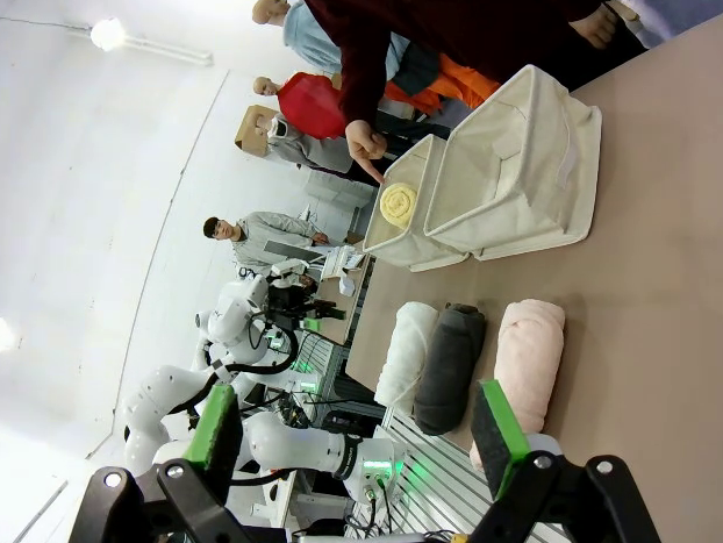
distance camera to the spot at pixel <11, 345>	358 centimeters
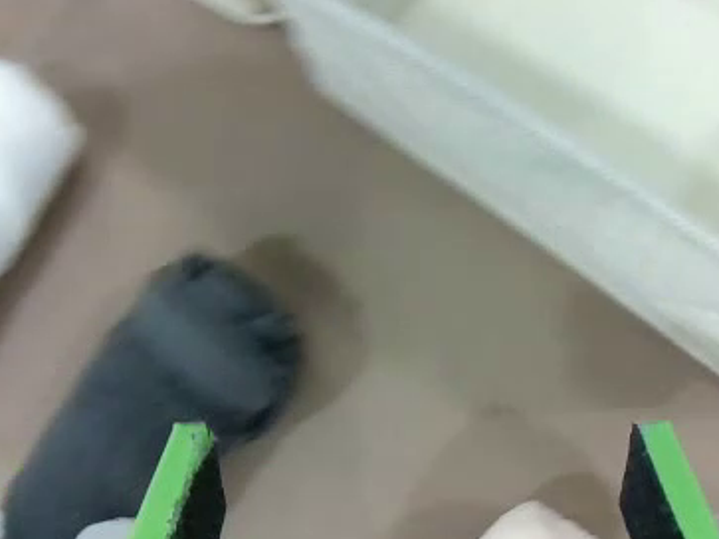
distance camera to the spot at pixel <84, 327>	37 centimeters
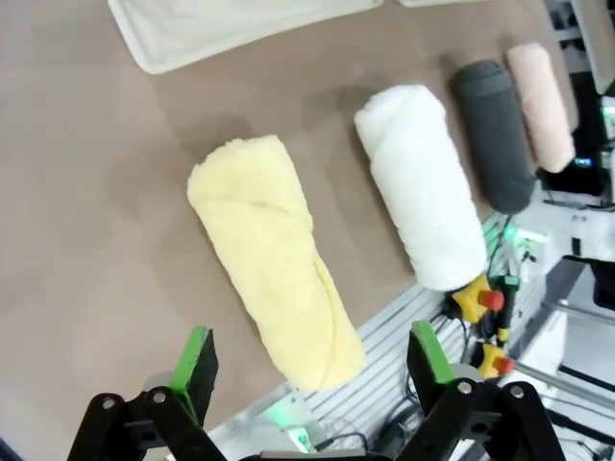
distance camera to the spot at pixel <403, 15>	35 centimeters
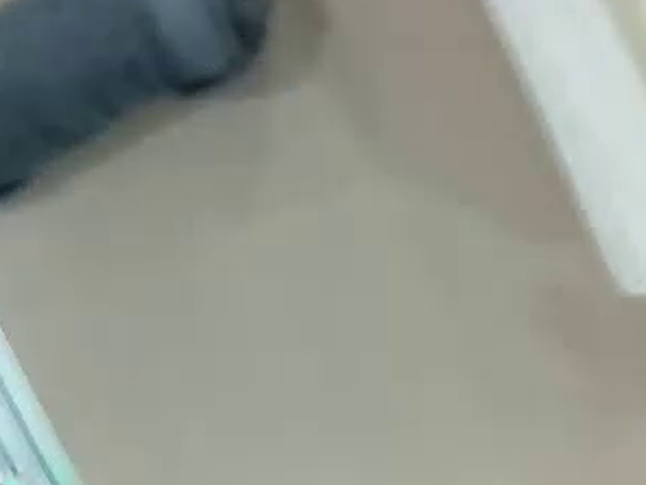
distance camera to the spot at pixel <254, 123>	39 centimeters
